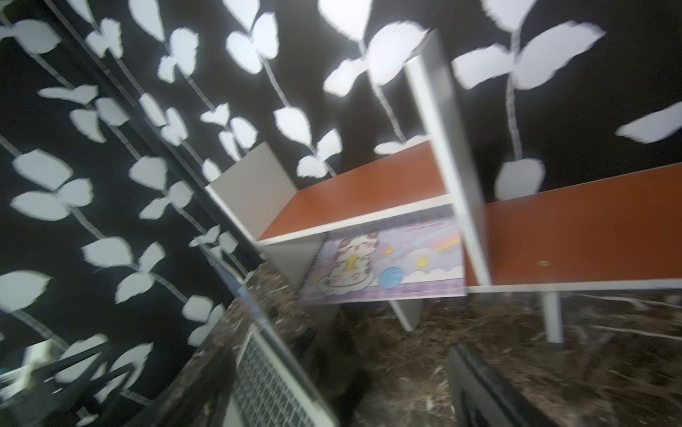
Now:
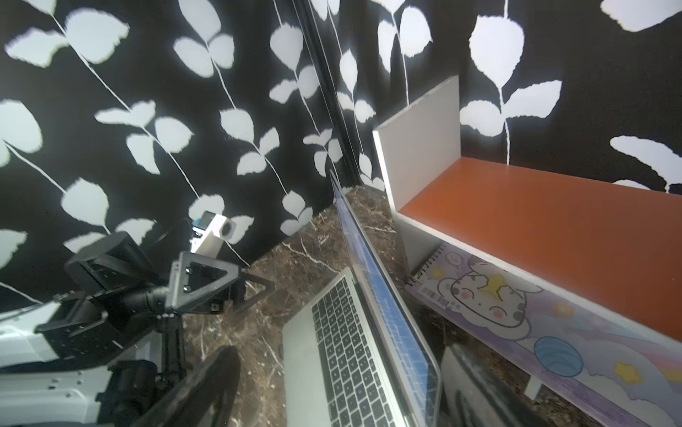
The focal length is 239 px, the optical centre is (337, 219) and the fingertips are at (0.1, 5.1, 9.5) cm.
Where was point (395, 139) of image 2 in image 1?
[230, 189]
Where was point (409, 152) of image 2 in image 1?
[248, 195]
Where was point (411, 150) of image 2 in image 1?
[249, 194]
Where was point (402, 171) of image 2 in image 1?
[250, 210]
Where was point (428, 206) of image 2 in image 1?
[280, 225]
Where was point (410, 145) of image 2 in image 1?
[246, 190]
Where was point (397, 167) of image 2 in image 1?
[243, 208]
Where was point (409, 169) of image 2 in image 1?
[255, 207]
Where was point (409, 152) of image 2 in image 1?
[247, 195]
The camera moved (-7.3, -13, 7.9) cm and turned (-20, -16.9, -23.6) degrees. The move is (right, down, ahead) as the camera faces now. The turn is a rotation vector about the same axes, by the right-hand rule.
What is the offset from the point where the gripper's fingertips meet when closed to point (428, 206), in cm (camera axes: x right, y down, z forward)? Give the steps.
Match in image 1: (280, 225)
Lens distortion: small
Corrected for the turn = (280, 225) rotated by (20, 16.9, 23.6) degrees = (369, 131)
Shift in y = 131 - 206 = -75 px
Pixels from centre = 131 - 219 = -88 px
Depth = (focal length · move down - pixels from centre · move ahead) / shift = (239 · (-13) - (-88) · 7.9) / (-75) = (-3107 - (-695.2)) / (-75) = -2411.8 / (-75) = 32.2 cm
Right of the camera ≈ 12.3 cm
Down from the camera ≈ -1.6 cm
Offset = (right, down, depth) - fingertips = (12.3, -1.6, 32.2) - (0.1, 5.1, 9.5) = (12.2, -6.7, 22.7) cm
Between the fingers? no
